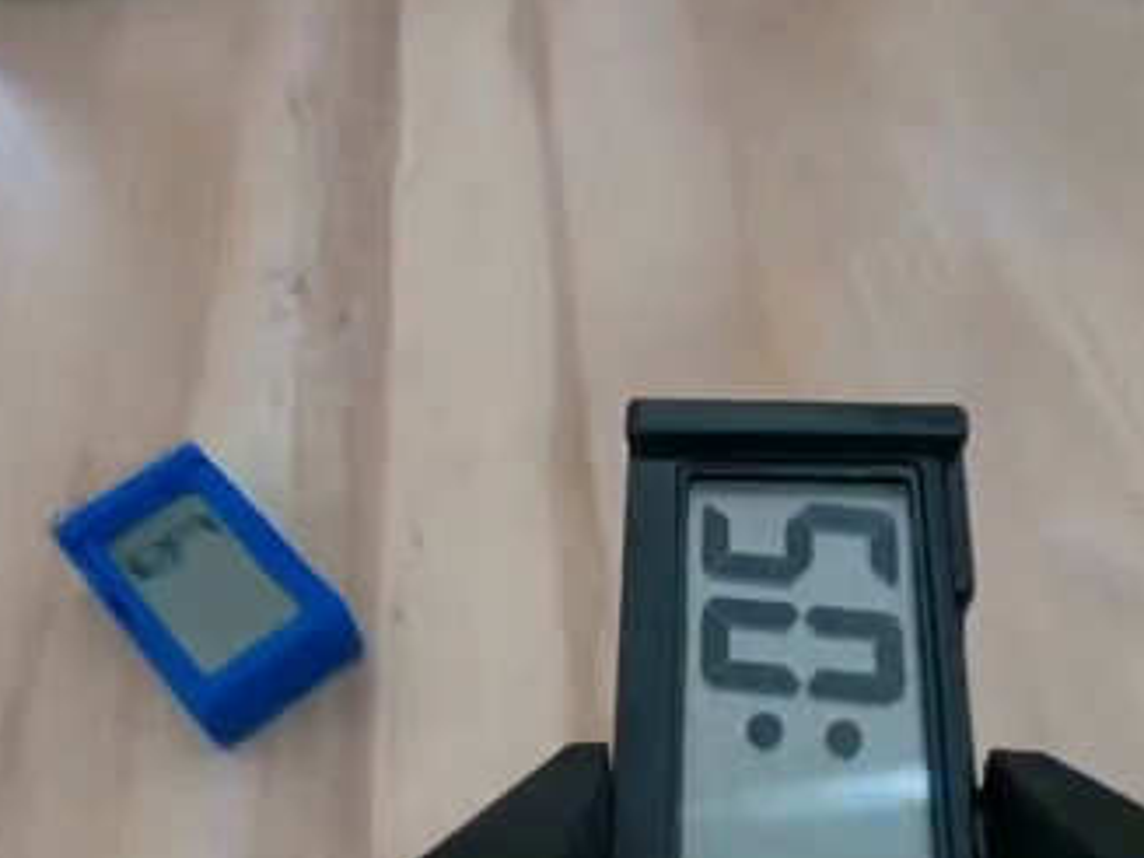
Operator: Stitching this image onto the left end of a panorama, would the grey display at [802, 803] sit nearer the stitch line than the far edge?
Robot: Yes
Operator: Would denying that the grey display is to the right of the blue block at [236, 618] be a mistake?
Robot: Yes
